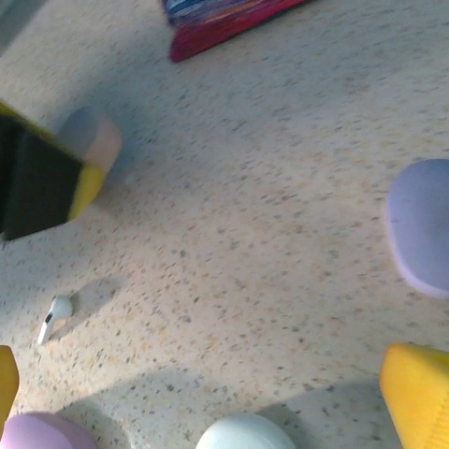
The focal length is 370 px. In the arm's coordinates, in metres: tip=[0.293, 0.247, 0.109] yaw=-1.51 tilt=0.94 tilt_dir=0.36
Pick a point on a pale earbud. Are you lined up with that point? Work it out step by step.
Pale earbud: pixel (61, 311)
Where the gripper would land if lowered straight down: (274, 376)
Gap right in the image ≈ -0.128 m
Gap up in the image ≈ 0.041 m
Image right, in the arm's axes = (cos(yaw), sin(yaw)) = (cos(-1.51), sin(-1.51)) = (0.061, -0.998)
Image up, in the arm's axes = (-sin(yaw), cos(yaw)) = (0.998, 0.061)
Move = gap right * image right + gap up * image up = -0.128 * (0.061, -0.998) + 0.041 * (0.998, 0.061) = (0.033, 0.130) m
New position = tip + move = (0.293, 0.247) + (0.033, 0.130) = (0.326, 0.377) m
Distance to move = sqrt(0.033^2 + 0.130^2) = 0.134 m
Lined up (within 0.02 m)? 0.134 >= 0.02, so no
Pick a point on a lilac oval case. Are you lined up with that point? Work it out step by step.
Lilac oval case: pixel (439, 196)
Where the gripper would land if lowered straight down: (274, 376)
Gap right in the image ≈ 0.081 m
Gap up in the image ≈ 0.066 m
Image right, in the arm's axes = (cos(yaw), sin(yaw)) = (cos(-1.51), sin(-1.51)) = (0.061, -0.998)
Image up, in the arm's axes = (-sin(yaw), cos(yaw)) = (0.998, 0.061)
Move = gap right * image right + gap up * image up = 0.081 * (0.061, -0.998) + 0.066 * (0.998, 0.061) = (0.071, -0.077) m
New position = tip + move = (0.293, 0.247) + (0.071, -0.077) = (0.364, 0.170) m
Distance to move = sqrt(0.071^2 + (-0.077)^2) = 0.105 m
Lined up (within 0.02 m)? 0.105 >= 0.02, so no
